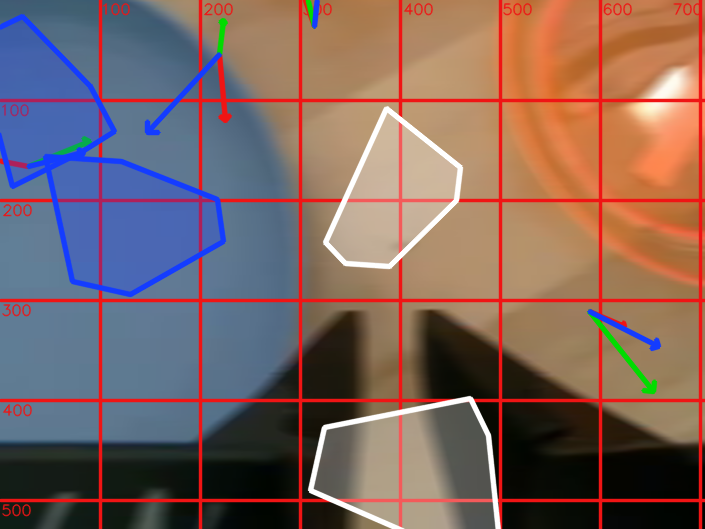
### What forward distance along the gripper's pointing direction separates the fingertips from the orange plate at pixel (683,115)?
~3.7 inches

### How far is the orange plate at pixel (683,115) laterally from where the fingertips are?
Right by 4.5 inches

